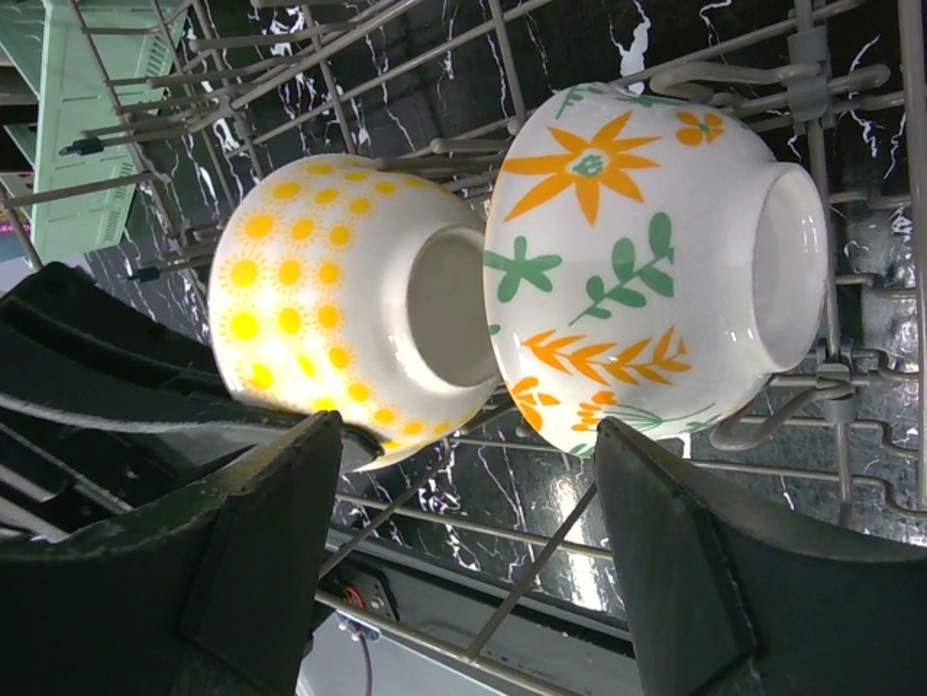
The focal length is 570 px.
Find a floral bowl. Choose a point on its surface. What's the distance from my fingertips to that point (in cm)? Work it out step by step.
Where the fingertips would meet: at (462, 428), depth ~ 14.9 cm
Floral bowl: at (638, 247), depth ~ 13.1 cm
Ahead = object depth - fingertip depth = 13.1 - 14.9 = -1.8 cm
Right of the fingertips ~ 4.1 cm
Down from the fingertips ~ -4.4 cm
Straight-line distance = sqrt(ahead**2 + right**2 + down**2) = sqrt((-1.8)**2 + 4.1**2 + (-4.4)**2) = 6.3 cm
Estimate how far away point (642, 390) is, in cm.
14.3
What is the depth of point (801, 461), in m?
0.279
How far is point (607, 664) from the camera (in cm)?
43.9
